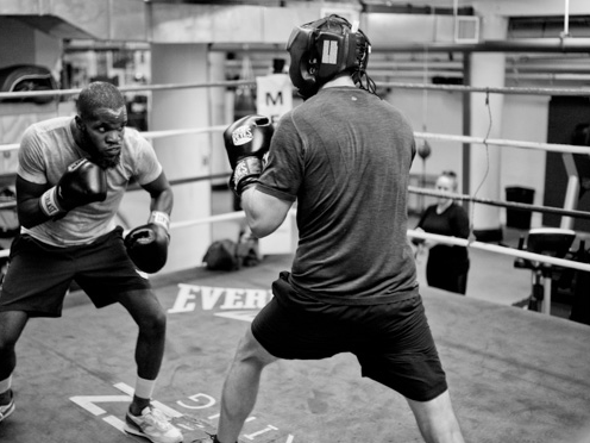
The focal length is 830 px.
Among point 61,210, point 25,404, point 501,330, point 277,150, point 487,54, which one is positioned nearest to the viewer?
point 277,150

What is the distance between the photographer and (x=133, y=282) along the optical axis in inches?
117

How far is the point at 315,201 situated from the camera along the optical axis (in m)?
2.13

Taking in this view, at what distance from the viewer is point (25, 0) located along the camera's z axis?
5.98 metres

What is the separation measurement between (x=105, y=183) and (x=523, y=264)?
12.4ft

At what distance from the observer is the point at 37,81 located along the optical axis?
21.8ft

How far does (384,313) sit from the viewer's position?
2.14 meters

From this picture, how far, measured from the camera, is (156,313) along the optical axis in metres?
2.95

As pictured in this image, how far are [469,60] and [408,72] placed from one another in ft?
9.66

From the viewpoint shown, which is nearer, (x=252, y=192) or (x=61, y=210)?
(x=252, y=192)

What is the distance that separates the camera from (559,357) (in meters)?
3.72

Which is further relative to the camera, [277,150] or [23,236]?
[23,236]

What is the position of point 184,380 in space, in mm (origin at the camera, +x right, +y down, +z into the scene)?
(-461, 666, 3476)

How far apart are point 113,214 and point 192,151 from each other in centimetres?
552

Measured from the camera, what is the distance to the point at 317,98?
216 centimetres

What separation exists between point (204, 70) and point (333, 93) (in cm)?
638

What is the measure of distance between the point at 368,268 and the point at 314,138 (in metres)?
0.36

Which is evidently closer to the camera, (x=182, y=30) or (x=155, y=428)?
(x=155, y=428)

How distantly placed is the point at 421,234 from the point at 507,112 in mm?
9023

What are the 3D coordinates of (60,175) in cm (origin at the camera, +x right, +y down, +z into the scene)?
(-82, -16, 287)

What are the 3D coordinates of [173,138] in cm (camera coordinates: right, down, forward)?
(-124, -84, 841)

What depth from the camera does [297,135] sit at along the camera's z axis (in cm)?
209

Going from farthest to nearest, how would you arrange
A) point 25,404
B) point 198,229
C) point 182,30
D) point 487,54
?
point 487,54 → point 198,229 → point 182,30 → point 25,404
